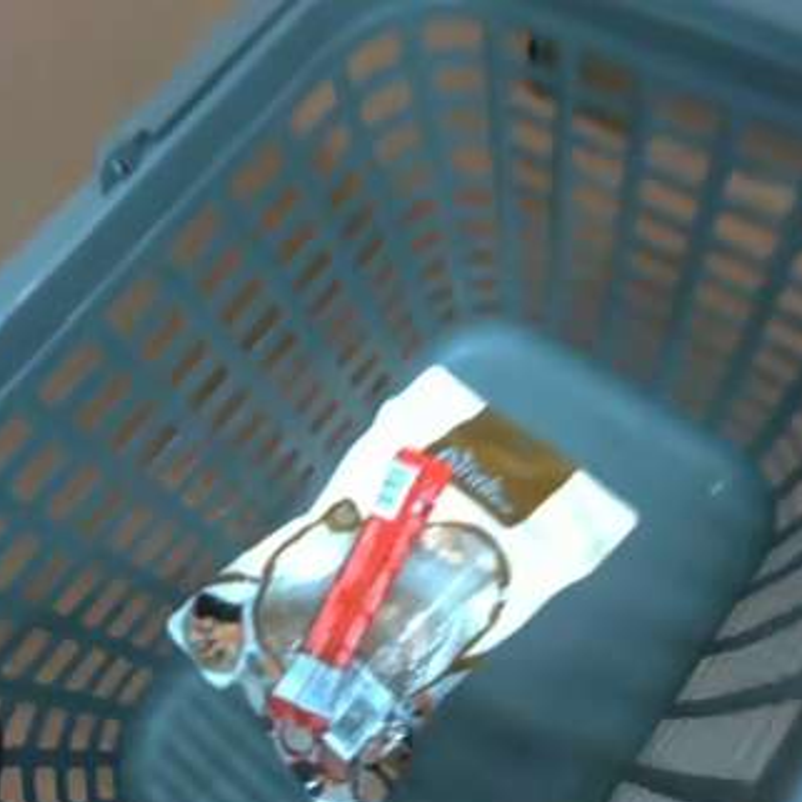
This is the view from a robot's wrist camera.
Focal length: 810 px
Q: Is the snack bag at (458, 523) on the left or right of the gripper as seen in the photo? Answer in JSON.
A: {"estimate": "right"}
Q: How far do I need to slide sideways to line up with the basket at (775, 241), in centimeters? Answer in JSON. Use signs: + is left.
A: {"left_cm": -14.1}
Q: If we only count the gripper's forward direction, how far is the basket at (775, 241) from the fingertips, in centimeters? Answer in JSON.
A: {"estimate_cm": 25.0}
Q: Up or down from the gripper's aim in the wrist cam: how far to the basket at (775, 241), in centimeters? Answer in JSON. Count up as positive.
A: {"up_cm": 0.7}
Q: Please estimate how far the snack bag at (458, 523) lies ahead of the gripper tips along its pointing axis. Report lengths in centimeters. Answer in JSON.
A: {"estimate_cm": 31.3}
